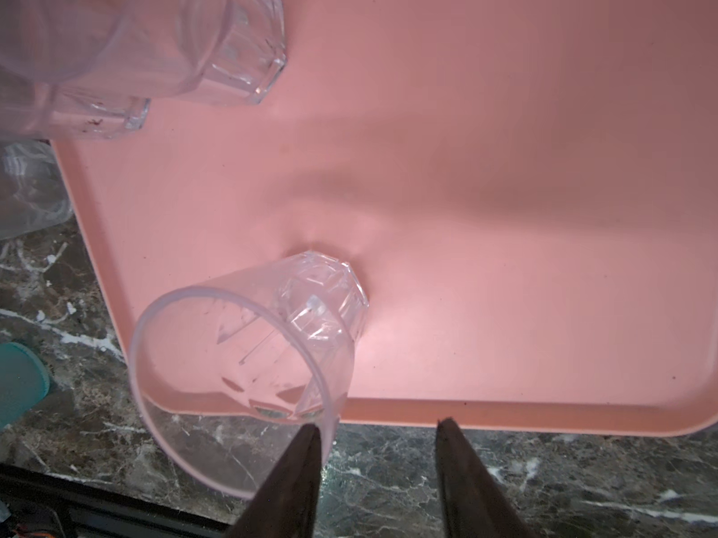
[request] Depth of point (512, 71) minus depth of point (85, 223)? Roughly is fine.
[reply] roughly -83 millimetres
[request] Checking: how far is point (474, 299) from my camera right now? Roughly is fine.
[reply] roughly 169 millimetres
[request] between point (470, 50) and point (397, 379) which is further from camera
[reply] point (397, 379)
